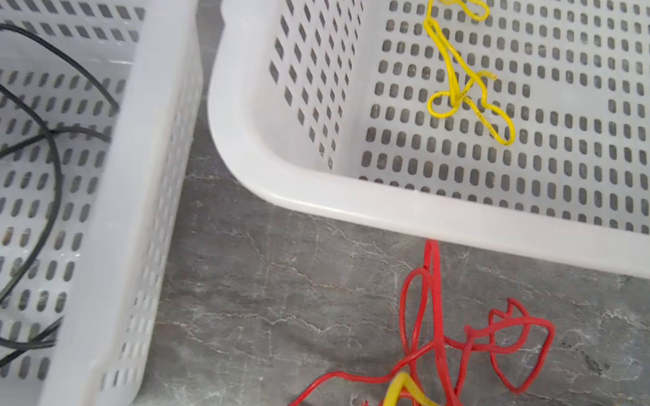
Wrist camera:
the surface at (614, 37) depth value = 24.9 centimetres.
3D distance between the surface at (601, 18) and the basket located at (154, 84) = 28.7 centimetres.
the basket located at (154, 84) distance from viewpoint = 14.2 centimetres.
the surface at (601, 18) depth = 25.5 centimetres.
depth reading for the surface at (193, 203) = 24.3 centimetres.
